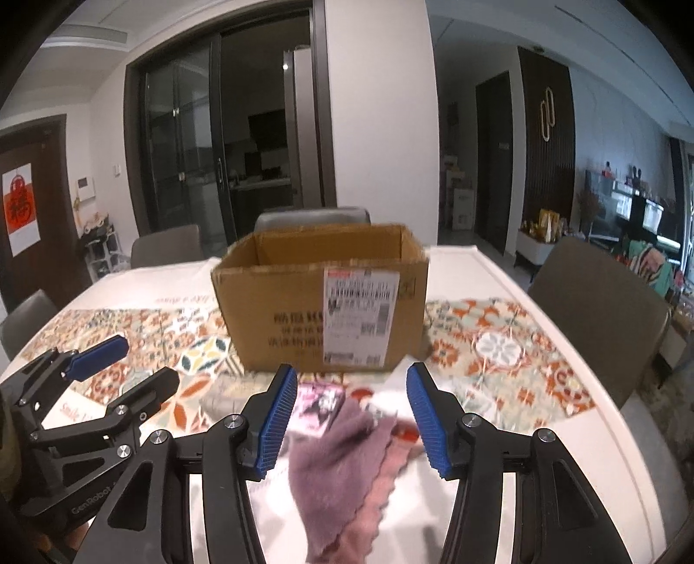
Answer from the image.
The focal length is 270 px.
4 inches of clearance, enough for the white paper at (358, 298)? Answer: yep
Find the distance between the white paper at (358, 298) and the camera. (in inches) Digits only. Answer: 10.6
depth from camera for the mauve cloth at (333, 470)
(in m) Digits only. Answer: 0.205
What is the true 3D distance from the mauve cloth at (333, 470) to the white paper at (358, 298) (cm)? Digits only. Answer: 16.9
